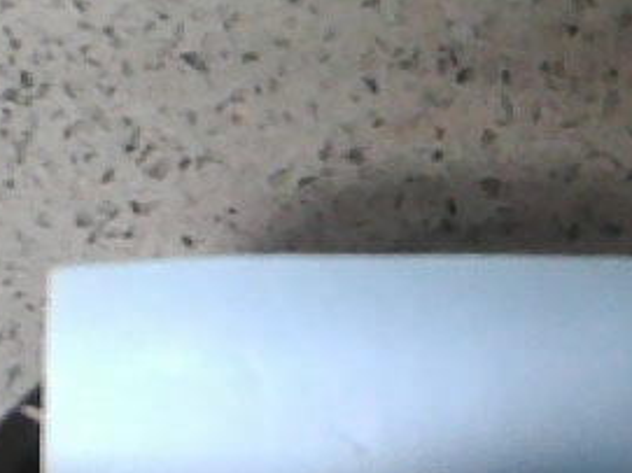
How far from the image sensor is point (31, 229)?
0.16 m

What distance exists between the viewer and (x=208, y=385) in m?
0.10

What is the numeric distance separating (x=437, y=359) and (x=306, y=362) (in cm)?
1.1

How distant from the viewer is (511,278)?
0.10 m

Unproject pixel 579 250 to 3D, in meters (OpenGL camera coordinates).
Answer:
(0.035, -0.002, -0.153)

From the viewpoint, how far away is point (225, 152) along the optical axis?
0.521 ft

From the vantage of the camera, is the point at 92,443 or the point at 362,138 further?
the point at 362,138

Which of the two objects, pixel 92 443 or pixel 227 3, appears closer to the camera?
pixel 92 443

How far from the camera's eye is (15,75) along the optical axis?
0.534 feet

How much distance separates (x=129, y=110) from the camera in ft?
0.53

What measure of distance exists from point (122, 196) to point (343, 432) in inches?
2.97

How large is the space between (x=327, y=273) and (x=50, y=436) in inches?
1.02

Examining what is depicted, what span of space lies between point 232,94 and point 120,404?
72 millimetres

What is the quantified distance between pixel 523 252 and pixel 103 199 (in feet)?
0.19

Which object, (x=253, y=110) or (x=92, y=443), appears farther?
(x=253, y=110)

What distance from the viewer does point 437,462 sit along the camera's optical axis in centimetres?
9.2

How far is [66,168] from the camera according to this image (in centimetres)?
16.1

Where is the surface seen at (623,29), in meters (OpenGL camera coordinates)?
(0.042, 0.029, -0.155)

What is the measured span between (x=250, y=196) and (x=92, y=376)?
0.210ft

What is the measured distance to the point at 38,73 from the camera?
16.2cm

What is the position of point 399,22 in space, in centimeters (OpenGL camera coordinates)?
(1.2, 3.0, -15.8)
